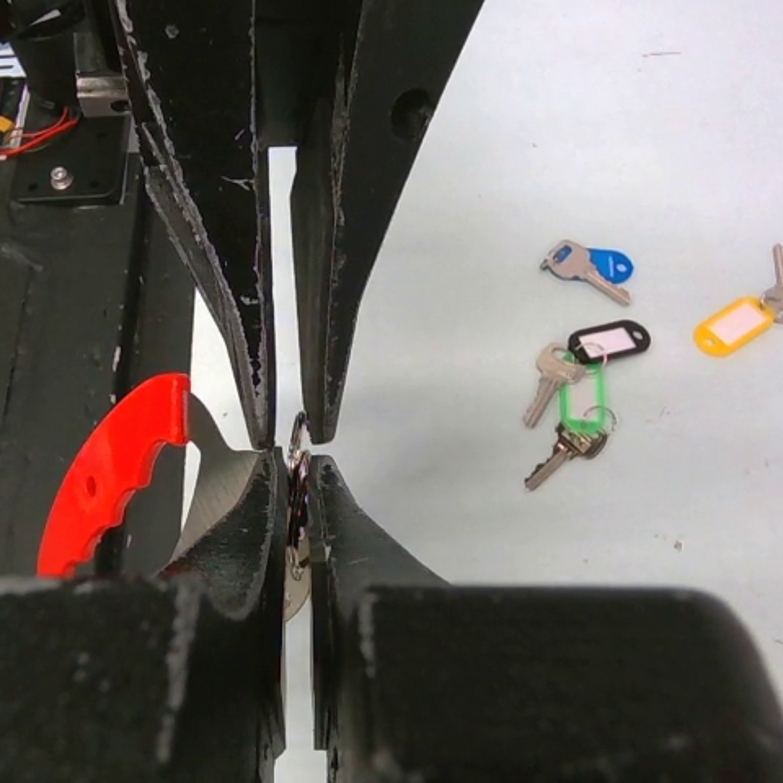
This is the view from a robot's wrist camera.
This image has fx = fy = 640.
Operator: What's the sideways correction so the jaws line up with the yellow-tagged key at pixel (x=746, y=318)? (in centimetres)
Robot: 24.7 cm to the right
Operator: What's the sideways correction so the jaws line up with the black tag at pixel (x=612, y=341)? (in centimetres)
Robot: 16.9 cm to the right
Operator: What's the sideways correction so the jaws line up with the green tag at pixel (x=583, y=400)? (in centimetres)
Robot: 14.9 cm to the right
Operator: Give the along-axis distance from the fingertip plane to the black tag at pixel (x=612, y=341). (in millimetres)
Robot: ~160 mm
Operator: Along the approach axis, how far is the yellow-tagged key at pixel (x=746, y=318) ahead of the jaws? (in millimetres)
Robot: ~173 mm
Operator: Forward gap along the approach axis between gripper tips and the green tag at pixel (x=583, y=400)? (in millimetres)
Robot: ~130 mm
